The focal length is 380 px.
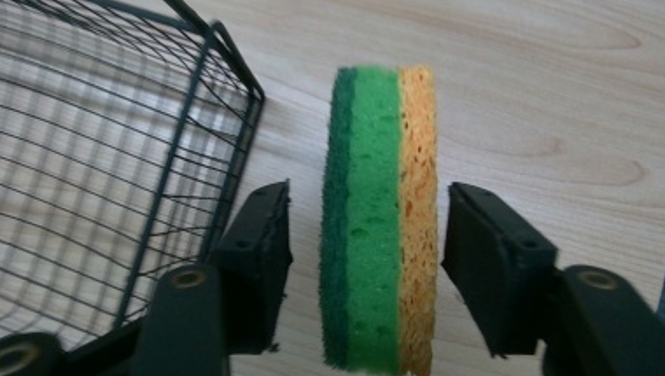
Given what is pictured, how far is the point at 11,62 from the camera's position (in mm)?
196

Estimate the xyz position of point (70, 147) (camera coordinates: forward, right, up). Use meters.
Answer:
(0.193, -0.132, 0.020)

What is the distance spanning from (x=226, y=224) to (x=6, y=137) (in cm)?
12.2

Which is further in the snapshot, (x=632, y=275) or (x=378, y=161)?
(x=632, y=275)

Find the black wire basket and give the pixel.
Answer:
[186, 90]

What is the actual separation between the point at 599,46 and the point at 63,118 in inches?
10.74

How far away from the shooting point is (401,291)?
0.284 ft

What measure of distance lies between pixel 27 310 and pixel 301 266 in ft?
0.455

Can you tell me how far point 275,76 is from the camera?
19.2cm

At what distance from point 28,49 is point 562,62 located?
272 millimetres

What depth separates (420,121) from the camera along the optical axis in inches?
3.58

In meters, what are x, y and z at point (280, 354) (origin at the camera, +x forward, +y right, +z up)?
(0.183, -0.025, -0.080)

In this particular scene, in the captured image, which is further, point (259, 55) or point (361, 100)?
point (259, 55)

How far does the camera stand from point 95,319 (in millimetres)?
187

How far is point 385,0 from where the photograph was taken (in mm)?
192

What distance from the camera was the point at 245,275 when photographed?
72 millimetres

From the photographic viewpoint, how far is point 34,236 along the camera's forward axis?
190 mm
